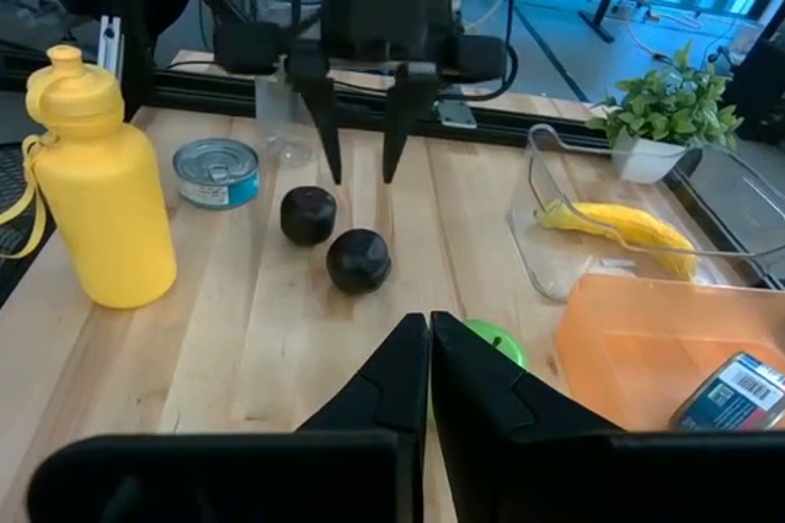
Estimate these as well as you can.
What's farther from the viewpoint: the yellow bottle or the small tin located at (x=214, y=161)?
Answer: small tin
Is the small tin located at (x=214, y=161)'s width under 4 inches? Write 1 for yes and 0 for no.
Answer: 1
